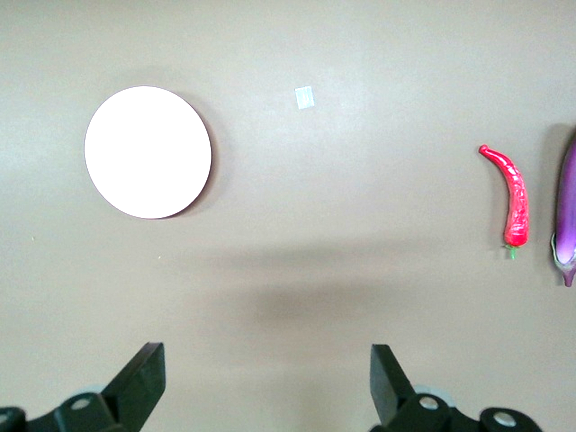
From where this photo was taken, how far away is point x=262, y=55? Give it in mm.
523

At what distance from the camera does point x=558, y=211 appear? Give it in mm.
519

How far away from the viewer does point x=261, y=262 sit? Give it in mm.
569

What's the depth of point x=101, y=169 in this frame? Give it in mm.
551

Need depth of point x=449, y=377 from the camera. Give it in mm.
574

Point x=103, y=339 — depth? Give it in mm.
609

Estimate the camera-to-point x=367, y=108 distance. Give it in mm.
524

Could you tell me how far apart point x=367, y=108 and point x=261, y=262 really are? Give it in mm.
291

